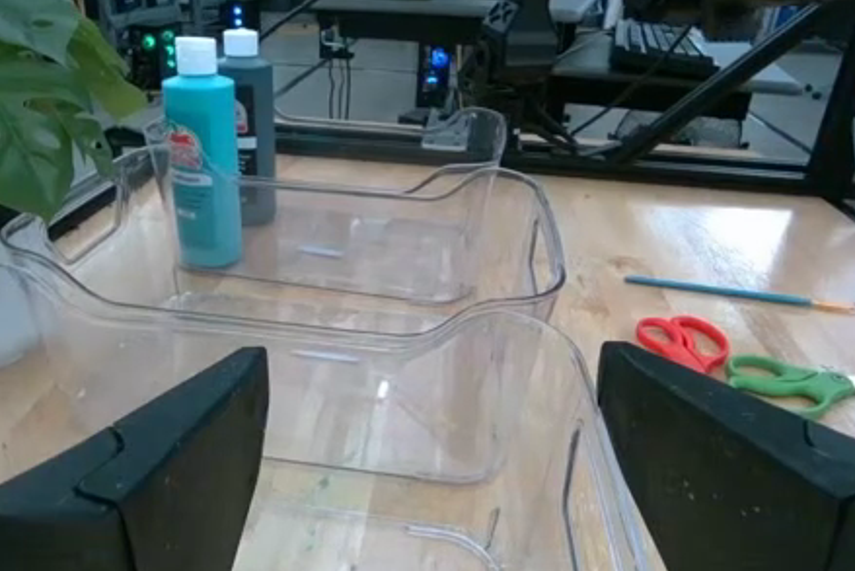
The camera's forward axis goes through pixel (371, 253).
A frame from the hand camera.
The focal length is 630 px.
> camera frame is x right, y down, z forward. where is the light blue bottle, in metres?
-0.115, -0.108, 0.422
